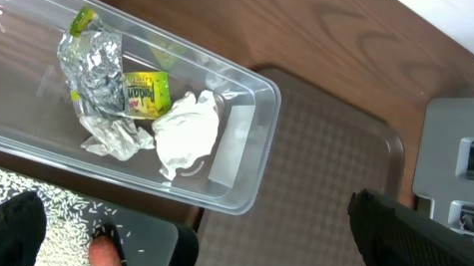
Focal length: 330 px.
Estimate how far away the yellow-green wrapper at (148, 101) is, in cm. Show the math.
True size: about 5.4 cm
Opposite edges: (145, 71), (151, 118)
Apparent size = sqrt((151 - 145)^2 + (118 - 71)^2) = 47 px
Distance from the camera = focal length * true size / apparent size = 330 * 5.4 / 47 = 37.9 cm
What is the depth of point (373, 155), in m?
0.493
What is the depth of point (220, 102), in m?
0.399
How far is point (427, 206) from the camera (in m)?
0.494
